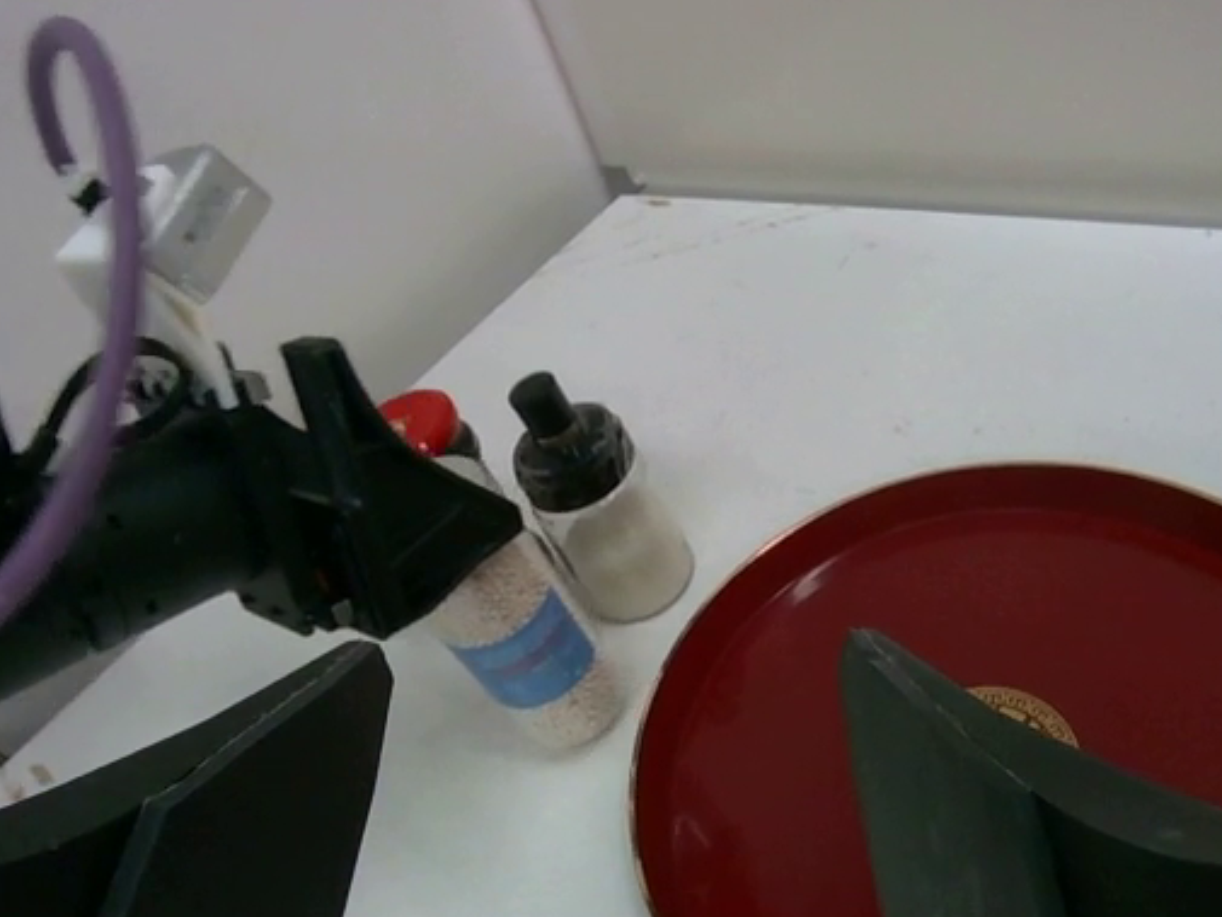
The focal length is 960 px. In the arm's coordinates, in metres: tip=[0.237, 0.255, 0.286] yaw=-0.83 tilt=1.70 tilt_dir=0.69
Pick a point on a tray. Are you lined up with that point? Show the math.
Tray: pixel (1131, 615)
Going straight down, the gripper lands: below the image
Gap right in the image ≈ 0.135 m
Gap up in the image ≈ 0.183 m
Image right, in the arm's axes = (cos(yaw), sin(yaw)) = (cos(-0.83), sin(-0.83)) = (0.675, -0.738)
Image up, in the arm's axes = (-sin(yaw), cos(yaw)) = (0.738, 0.675)
Move = gap right · image right + gap up · image up = 0.135 · (0.675, -0.738) + 0.183 · (0.738, 0.675) = (0.226, 0.024) m
New position = tip + move = (0.237, 0.255) + (0.226, 0.024) = (0.463, 0.279) m
Distance to move = √(0.226² + 0.024²) = 0.227 m
Lined up (within 0.02 m)? 0.227 ≥ 0.02, so no
